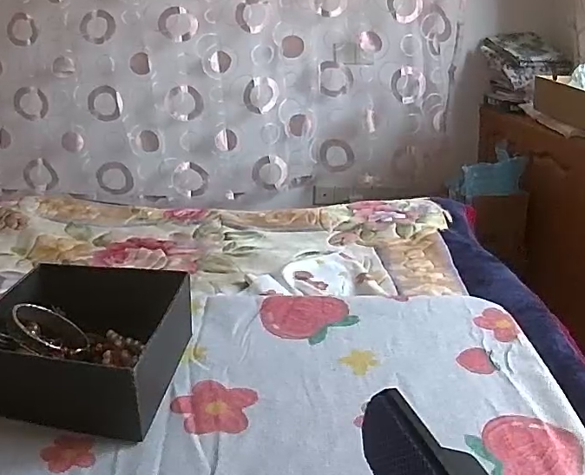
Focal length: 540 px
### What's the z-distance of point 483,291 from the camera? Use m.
1.10m

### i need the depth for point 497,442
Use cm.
31cm

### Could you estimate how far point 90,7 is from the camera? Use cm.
190cm

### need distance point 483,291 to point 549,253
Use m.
0.80m

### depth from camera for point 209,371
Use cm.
37cm

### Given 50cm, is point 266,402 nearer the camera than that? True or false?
True

